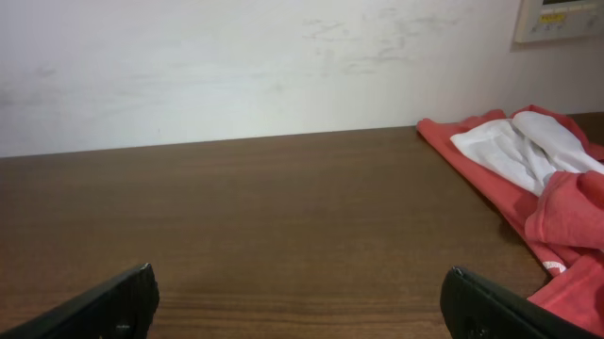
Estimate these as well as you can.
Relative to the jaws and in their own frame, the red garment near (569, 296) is 230 mm right, 135 mm down and 120 mm forward.
